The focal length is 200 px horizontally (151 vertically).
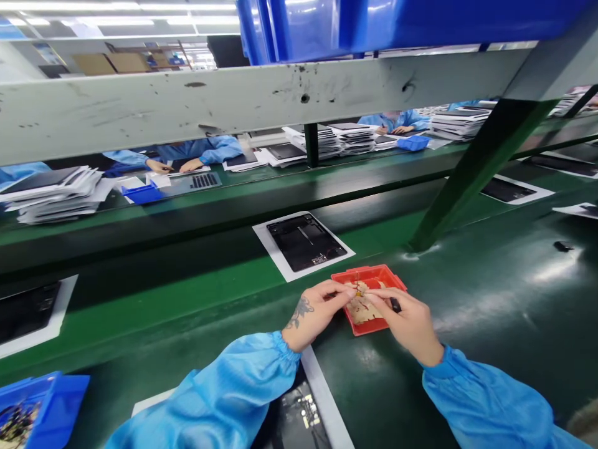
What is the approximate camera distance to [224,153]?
1098mm

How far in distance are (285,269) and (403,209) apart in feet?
1.638

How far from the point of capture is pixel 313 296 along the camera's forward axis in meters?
0.295

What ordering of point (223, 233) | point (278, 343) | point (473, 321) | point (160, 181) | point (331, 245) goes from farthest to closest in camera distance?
1. point (160, 181)
2. point (223, 233)
3. point (331, 245)
4. point (473, 321)
5. point (278, 343)

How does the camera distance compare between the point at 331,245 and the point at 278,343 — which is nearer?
the point at 278,343

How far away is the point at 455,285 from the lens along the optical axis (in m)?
0.427

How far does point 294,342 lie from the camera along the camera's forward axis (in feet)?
0.862

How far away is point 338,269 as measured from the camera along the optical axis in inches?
19.11

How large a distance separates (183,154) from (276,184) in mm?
671

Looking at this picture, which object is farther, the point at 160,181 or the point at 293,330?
the point at 160,181

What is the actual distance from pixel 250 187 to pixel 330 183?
418 mm

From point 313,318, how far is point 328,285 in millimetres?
65

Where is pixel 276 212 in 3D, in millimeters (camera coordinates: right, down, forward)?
(-80, -55, 719)

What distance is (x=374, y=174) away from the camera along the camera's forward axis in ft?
3.531

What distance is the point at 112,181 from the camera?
1.016m

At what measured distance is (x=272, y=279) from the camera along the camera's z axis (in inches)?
19.07

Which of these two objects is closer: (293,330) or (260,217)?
(293,330)

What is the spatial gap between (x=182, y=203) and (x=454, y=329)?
101.3 cm

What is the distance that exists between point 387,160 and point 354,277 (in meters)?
0.967

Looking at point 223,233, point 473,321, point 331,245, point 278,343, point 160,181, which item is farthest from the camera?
point 160,181

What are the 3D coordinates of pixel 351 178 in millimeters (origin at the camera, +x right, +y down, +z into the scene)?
(290, -335, 1061)

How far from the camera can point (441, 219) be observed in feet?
1.224

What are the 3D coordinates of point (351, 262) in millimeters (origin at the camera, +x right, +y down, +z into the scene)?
(136, 129, 499)
